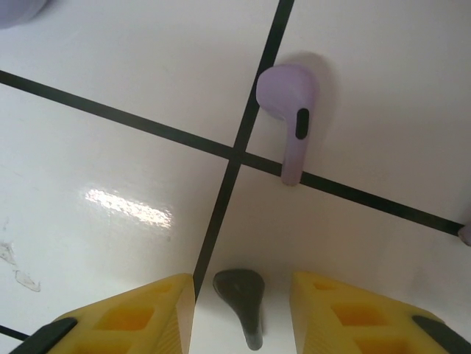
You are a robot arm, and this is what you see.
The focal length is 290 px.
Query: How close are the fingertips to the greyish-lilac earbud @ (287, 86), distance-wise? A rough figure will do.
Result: 0.06 m.
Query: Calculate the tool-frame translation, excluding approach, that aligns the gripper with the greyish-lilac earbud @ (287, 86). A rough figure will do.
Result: Right 0.01 m, then up 0.06 m.
